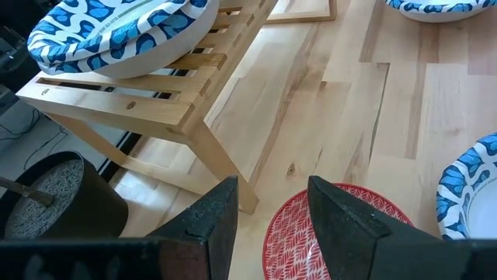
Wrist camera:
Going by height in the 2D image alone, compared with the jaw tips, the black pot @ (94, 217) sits lower.
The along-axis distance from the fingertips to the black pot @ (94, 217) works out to 15 cm.
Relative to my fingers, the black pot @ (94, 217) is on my left.
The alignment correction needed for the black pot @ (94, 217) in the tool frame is 19 cm to the left and 13 cm down.
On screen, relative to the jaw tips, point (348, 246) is lower.
